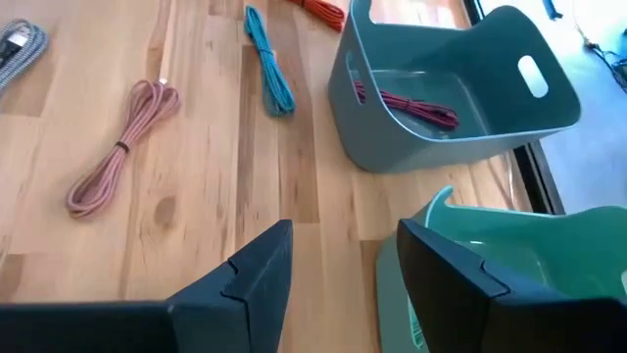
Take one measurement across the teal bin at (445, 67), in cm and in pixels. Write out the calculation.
True span ≈ 29.3 cm
Opposite edges: (328, 86), (571, 86)
Span in pixels = 571 - 328 = 243 px
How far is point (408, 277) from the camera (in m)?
0.095
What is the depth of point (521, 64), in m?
0.433
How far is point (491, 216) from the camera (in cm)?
33.4
